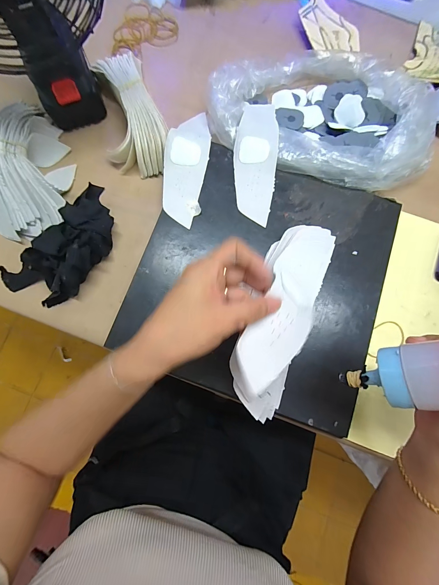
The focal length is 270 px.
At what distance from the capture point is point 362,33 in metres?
0.448

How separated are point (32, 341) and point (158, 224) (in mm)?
1041

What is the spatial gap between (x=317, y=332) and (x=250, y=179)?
0.217m

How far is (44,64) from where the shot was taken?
0.324m

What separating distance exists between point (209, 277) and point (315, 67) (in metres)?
0.396

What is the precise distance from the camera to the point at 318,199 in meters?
0.354

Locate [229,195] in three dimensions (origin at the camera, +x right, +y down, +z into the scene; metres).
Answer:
(0.013, -0.129, 0.355)

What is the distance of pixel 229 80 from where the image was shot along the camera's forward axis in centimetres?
37.2

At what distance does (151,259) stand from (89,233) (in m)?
0.080

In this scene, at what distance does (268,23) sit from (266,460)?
0.715 metres

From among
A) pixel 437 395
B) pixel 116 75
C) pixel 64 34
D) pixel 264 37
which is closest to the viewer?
pixel 437 395

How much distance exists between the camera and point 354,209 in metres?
0.352

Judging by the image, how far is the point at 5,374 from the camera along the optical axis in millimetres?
1050

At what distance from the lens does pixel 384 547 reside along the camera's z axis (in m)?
0.259

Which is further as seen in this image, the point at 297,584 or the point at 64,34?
the point at 297,584

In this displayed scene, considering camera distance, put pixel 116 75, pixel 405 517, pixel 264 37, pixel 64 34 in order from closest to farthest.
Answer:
1. pixel 405 517
2. pixel 64 34
3. pixel 116 75
4. pixel 264 37

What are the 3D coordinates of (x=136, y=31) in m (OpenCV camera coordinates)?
(-0.133, -0.420, 0.430)

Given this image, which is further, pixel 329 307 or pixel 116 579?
pixel 329 307

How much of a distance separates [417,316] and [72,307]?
449 mm

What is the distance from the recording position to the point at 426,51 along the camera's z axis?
425 millimetres

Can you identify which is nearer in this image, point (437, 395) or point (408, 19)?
point (437, 395)

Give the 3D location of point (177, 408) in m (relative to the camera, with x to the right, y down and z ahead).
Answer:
(-0.073, 0.200, 0.461)

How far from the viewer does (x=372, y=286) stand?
33.3cm
